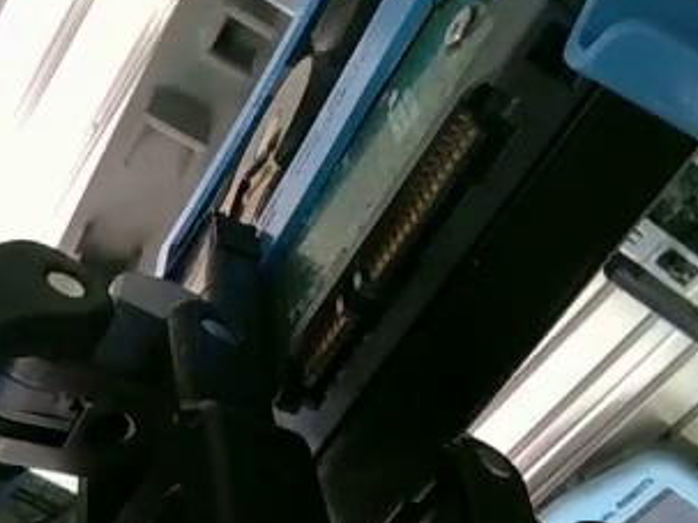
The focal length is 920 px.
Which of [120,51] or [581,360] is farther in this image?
[581,360]

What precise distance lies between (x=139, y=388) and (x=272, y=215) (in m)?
0.06

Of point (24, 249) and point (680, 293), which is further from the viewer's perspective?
point (680, 293)

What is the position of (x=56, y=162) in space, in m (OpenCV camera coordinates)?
(-0.174, -0.059, 0.538)

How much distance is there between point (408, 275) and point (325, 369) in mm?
17

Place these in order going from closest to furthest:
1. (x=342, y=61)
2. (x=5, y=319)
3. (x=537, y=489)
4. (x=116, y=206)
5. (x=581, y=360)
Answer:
(x=5, y=319) → (x=342, y=61) → (x=116, y=206) → (x=581, y=360) → (x=537, y=489)

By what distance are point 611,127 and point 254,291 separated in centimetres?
6.0

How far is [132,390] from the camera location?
109 mm

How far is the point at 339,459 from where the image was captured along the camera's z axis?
125mm

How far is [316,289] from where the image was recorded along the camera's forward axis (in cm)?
12.9

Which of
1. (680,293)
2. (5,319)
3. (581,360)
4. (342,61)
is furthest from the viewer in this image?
(581,360)

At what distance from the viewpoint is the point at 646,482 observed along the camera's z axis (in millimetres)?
627

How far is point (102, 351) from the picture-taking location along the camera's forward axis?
109 mm

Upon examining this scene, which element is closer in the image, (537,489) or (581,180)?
(581,180)

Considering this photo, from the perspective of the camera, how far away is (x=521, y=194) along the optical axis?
11.2 cm

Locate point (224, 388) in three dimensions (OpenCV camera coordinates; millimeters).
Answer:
(-14, 15, 105)

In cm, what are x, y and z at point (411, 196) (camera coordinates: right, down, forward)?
(0.8, -0.8, 11.8)

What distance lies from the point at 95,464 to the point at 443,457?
4.7 cm

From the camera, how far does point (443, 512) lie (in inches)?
4.62

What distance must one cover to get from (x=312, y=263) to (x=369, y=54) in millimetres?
38

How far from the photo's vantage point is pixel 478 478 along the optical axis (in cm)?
12.1

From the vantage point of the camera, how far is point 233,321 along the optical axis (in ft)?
0.42

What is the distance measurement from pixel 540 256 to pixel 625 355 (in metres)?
0.54
